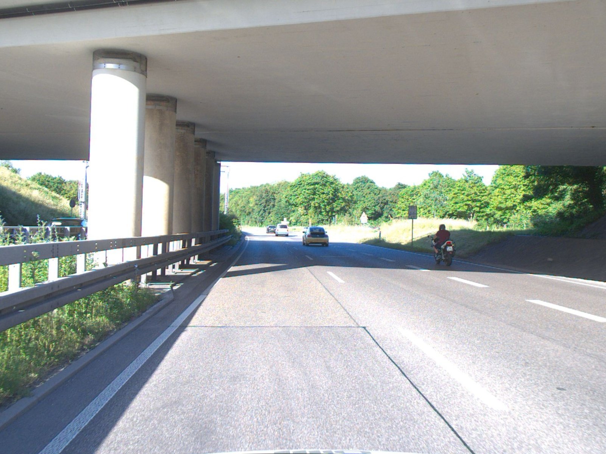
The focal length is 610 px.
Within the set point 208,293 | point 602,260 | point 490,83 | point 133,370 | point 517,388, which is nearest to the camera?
point 517,388

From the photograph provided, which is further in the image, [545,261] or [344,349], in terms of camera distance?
[545,261]

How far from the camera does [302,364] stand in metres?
6.99

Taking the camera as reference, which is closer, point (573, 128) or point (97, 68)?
point (97, 68)

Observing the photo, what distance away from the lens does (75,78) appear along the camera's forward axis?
1752cm

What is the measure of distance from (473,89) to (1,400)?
1467 centimetres

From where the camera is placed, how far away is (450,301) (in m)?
13.1

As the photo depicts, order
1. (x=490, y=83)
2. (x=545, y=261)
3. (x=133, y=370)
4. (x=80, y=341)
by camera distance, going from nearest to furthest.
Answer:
1. (x=133, y=370)
2. (x=80, y=341)
3. (x=490, y=83)
4. (x=545, y=261)

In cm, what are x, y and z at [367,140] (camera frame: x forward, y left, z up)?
(2785, -296, 375)

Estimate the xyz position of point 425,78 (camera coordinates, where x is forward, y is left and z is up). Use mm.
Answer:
(15740, -3148, 3639)

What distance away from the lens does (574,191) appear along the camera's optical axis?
39357 mm

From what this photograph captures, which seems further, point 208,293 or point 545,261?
point 545,261

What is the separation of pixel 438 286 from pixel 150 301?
807 centimetres

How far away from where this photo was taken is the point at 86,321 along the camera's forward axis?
8.06 meters

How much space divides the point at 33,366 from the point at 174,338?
295cm

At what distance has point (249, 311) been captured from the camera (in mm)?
11316

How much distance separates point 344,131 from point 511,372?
19.4 m

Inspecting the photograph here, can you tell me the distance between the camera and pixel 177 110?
22.0 meters

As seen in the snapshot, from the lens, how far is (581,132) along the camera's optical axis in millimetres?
23298

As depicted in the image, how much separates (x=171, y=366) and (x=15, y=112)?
68.3 feet

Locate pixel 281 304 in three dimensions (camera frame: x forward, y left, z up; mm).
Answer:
(12391, 427, -1497)

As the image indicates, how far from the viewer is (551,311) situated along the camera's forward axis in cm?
1192

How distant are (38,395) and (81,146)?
32769 millimetres
